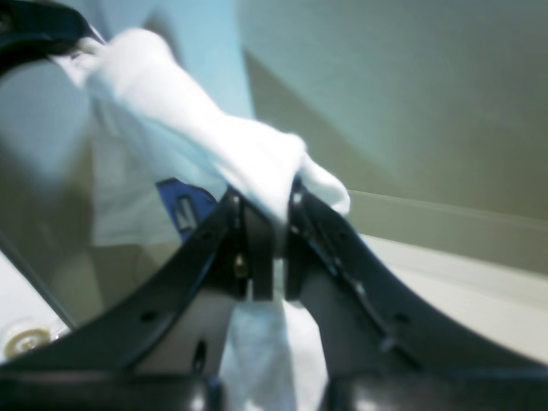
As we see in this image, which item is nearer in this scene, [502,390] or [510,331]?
[502,390]

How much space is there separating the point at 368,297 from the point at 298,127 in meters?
0.48

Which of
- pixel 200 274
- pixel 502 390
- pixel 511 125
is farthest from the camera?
pixel 511 125

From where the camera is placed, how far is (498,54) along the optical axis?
1.129 feet

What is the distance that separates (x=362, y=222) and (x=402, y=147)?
161 mm

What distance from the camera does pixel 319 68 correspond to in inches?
17.83

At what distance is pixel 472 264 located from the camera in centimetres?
50.6

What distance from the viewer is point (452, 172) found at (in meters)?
0.45

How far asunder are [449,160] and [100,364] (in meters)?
0.49

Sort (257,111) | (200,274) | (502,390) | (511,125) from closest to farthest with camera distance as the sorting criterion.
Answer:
(502,390), (200,274), (511,125), (257,111)

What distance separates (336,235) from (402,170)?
1.469 ft

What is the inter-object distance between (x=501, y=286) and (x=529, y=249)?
0.231 ft

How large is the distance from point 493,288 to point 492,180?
171mm

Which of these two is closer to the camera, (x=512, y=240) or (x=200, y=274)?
(x=200, y=274)

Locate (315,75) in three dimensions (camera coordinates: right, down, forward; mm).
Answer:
(62, -193, 461)

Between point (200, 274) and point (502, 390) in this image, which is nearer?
point (502, 390)

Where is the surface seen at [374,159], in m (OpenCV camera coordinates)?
(0.161, -0.074, 0.494)

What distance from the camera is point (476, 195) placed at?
0.45 m

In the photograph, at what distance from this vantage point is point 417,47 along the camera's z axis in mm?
382

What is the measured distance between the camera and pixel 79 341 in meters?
0.05

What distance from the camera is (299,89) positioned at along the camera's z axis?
0.48m

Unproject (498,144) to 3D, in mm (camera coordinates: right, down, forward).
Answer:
(298, -81, 397)

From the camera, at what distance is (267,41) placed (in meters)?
0.47
